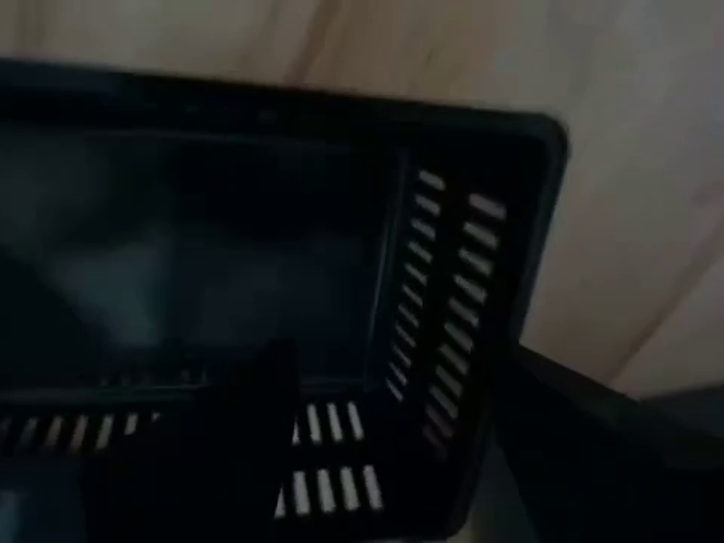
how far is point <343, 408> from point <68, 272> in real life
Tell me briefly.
The distance from point <68, 272> to point <343, 408> is 91 mm.
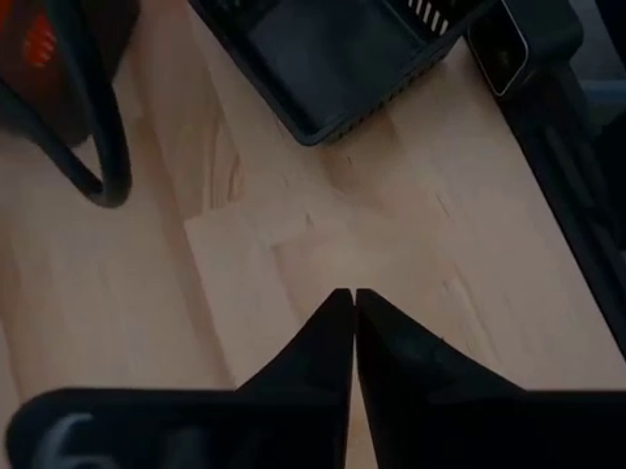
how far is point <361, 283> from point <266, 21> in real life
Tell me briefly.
The distance from point <266, 21> to point <361, 283> is 177 mm.
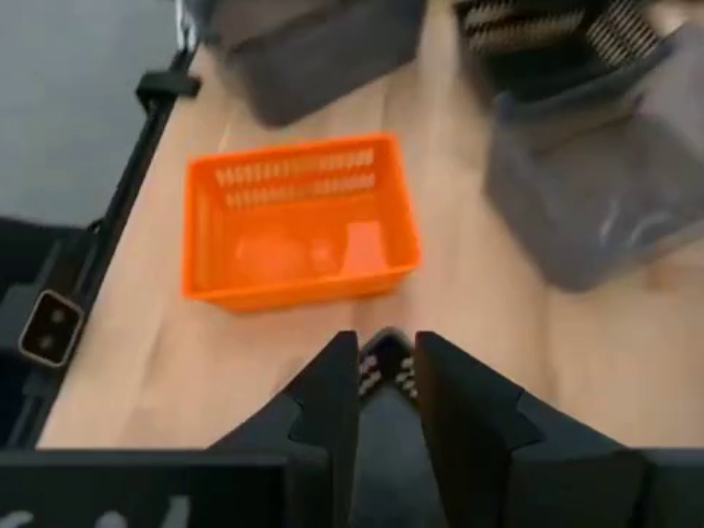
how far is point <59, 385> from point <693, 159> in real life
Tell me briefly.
The distance from point <693, 159> to point <59, 385> is 521 mm.
